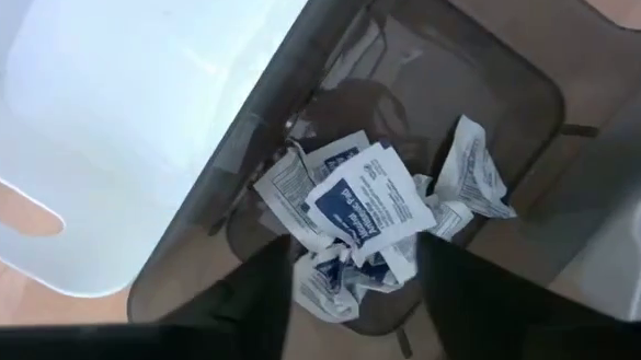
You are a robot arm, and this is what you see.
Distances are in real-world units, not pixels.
**Question:** What is the distance between the spot at pixel (x=72, y=131) and the spot at pixel (x=281, y=22), measured point to point?
**Answer:** 0.128 m.

**Question:** What is the distance between the spot at pixel (x=574, y=85) and the spot at pixel (x=185, y=254), measured point to point?
**Answer:** 0.216 m.

**Question:** What is the distance between the spot at pixel (x=210, y=111) and the spot at pixel (x=470, y=262), measured point to point?
**Answer:** 0.155 m.

**Question:** Depth to the spot at pixel (x=210, y=111), please.
**Answer:** 0.191 m.

**Question:** Does the camera see the spot at pixel (x=72, y=131) at a greater distance than the spot at pixel (x=470, y=262)?
**Answer:** Yes.

**Question:** How far is the spot at pixel (x=81, y=101) from where the picture was taken?
**Answer:** 0.189 m.

**Question:** Looking at this photo, what's the depth of the spot at pixel (x=574, y=85)?
**Answer:** 0.180 m.

